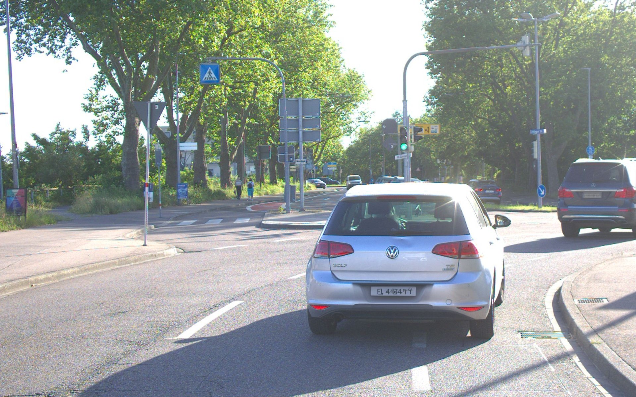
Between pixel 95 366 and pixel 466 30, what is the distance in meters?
67.8

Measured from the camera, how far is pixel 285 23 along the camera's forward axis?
6502cm

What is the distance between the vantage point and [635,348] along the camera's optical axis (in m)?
9.49

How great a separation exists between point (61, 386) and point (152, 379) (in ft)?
2.22

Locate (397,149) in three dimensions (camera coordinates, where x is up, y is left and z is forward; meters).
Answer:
(1.66, -2.97, 41.46)

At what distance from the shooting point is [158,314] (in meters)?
12.7

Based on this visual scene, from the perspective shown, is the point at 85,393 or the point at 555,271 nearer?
the point at 85,393

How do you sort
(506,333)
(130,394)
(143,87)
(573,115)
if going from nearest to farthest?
(130,394) → (506,333) → (143,87) → (573,115)

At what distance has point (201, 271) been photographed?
1926cm

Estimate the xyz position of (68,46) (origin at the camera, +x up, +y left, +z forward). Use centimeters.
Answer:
(863, 1449, 6649)

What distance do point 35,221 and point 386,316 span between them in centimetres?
2775

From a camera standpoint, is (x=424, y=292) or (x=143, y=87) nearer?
(x=424, y=292)

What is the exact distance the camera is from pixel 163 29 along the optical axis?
171 feet

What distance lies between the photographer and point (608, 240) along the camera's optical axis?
26107 mm

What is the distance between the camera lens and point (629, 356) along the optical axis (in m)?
9.21

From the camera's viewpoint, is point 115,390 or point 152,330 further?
point 152,330

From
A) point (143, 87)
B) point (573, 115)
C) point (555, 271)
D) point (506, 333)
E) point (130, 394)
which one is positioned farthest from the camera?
point (573, 115)

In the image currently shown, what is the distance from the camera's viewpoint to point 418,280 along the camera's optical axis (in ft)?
31.9

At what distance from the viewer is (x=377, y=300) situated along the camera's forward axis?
9.74 meters

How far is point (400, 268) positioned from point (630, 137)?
234 feet

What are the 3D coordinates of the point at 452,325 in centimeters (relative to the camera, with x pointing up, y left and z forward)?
(-112, -117, 973)

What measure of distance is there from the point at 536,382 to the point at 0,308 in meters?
7.81

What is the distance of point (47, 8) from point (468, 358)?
54.2m
